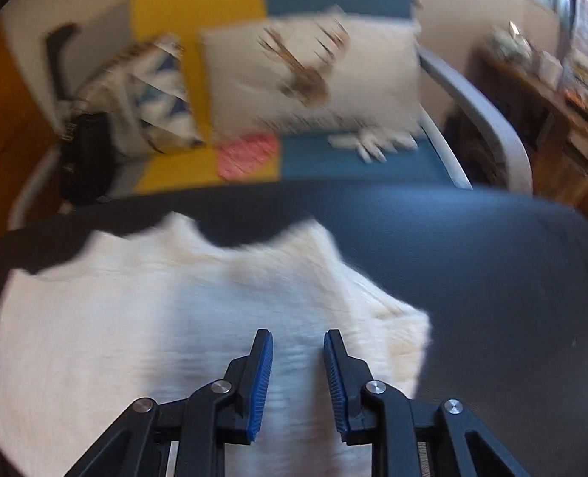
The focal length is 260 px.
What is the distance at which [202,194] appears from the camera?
249 mm

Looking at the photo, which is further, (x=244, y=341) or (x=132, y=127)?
(x=132, y=127)

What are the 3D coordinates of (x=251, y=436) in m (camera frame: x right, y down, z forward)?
(-0.013, 0.056, 0.058)

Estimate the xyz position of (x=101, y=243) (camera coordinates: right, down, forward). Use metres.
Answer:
(-0.194, 0.000, 0.211)

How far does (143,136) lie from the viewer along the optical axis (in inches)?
22.52

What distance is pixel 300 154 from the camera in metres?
0.562

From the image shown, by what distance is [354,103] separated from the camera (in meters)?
0.510

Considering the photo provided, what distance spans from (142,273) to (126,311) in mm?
35

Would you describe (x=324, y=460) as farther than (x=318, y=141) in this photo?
No

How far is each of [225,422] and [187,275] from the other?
133 millimetres

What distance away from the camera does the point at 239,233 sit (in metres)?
0.214

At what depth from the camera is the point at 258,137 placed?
1.928ft

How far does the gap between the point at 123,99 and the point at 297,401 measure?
2.427 ft

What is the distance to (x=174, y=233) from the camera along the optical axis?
8.27 inches

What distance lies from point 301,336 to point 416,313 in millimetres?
81

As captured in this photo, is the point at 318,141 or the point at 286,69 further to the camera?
the point at 318,141

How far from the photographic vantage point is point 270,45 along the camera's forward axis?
0.448 metres

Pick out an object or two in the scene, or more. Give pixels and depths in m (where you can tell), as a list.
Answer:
- pink cloth (247, 156): 0.567 m
- cluttered wooden shelf (558, 94)
